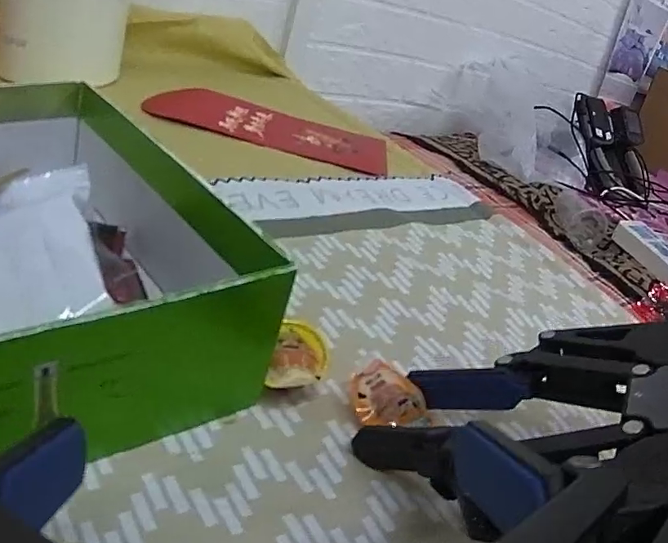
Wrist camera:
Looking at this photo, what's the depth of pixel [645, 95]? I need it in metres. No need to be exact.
1.33
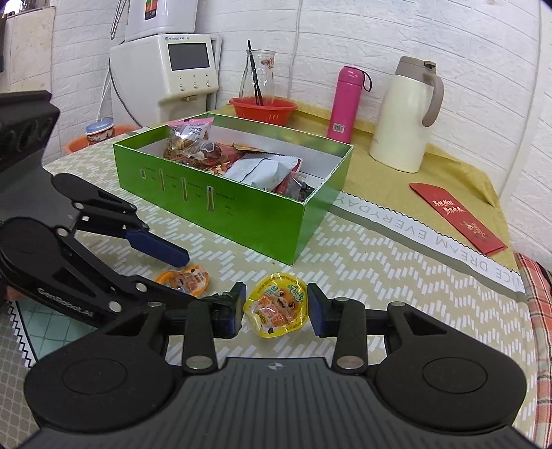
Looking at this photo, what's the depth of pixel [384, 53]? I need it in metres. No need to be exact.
0.51
